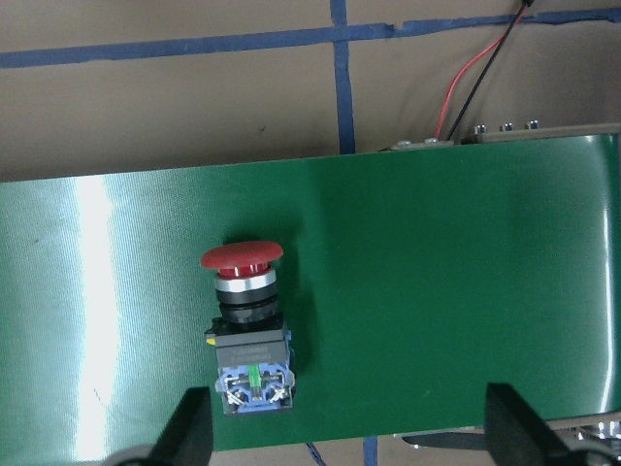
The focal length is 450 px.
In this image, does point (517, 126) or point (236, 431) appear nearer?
point (236, 431)

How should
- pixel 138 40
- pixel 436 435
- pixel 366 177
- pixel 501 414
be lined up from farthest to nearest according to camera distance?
1. pixel 138 40
2. pixel 436 435
3. pixel 366 177
4. pixel 501 414

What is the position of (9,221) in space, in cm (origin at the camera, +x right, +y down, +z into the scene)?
(-15.3, -0.6, 22.6)

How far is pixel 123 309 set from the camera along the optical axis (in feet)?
0.76

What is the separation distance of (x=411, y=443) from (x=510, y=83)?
0.776 ft

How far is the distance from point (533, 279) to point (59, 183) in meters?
0.25

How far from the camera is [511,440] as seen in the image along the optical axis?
12.5cm

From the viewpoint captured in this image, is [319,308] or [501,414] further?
[319,308]

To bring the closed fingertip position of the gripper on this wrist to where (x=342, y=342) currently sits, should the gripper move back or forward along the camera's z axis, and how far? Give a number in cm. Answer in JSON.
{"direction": "forward", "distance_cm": 7.7}

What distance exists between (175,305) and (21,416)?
99mm

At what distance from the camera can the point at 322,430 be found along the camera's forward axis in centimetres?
23.9

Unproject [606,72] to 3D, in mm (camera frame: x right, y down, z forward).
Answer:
(194, -106, 296)

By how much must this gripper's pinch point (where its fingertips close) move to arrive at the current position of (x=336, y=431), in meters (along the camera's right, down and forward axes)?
(0.001, 0.048, 0.079)

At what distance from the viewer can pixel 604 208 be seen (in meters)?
0.24

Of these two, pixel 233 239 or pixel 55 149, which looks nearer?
pixel 233 239

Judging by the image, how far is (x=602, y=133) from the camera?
232mm

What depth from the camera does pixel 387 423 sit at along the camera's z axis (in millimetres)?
240

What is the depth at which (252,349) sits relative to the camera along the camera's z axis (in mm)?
208

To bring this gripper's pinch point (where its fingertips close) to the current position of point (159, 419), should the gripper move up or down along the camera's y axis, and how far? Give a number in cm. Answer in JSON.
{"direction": "down", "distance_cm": 4.0}

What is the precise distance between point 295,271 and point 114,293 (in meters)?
0.09

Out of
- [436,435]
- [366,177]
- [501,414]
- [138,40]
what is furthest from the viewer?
[138,40]

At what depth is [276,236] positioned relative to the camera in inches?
9.10

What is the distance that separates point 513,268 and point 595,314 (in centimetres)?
5.2

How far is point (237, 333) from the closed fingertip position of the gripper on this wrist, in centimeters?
6.7

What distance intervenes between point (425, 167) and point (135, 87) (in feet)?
0.62

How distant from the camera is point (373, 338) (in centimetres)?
23.7

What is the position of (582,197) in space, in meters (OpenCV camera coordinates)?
(0.141, -0.019, 0.235)
